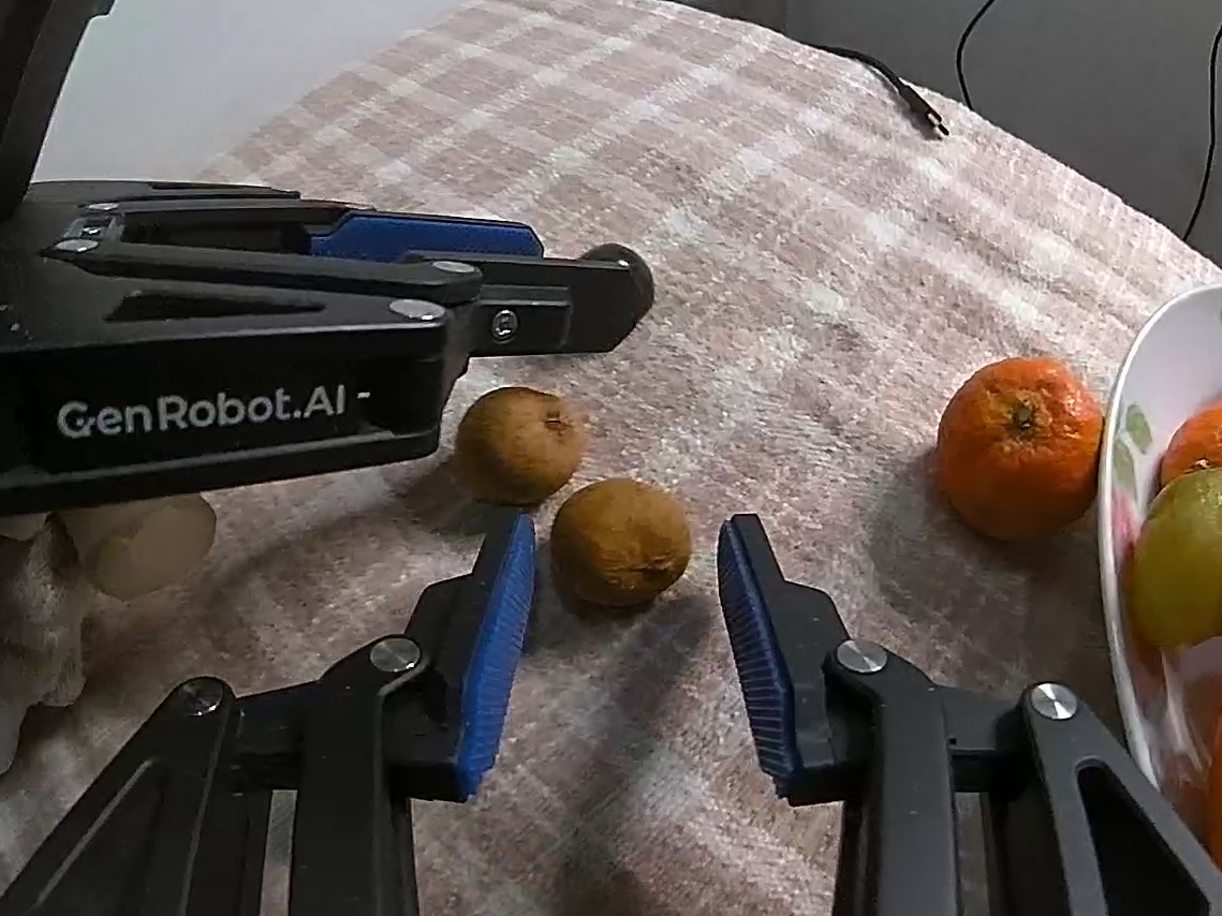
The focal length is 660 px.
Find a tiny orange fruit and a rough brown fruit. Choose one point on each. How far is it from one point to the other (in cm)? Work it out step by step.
Tiny orange fruit: at (1022, 428), depth ≈ 11.2 cm
Rough brown fruit: at (617, 540), depth ≈ 11.9 cm
Offset in the image plane ≈ 8.2 cm
Depth offset = 11.9 - 11.2 = 0.7 cm
Distance = sqrt(offset in the image plane^2 + depth offset^2) = sqrt(8.2^2 + 0.7^2) = 8.2 cm
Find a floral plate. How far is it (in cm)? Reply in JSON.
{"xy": [1178, 356], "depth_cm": 12.2}
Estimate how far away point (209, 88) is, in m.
0.25
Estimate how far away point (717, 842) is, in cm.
9.8
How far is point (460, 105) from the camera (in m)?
0.24
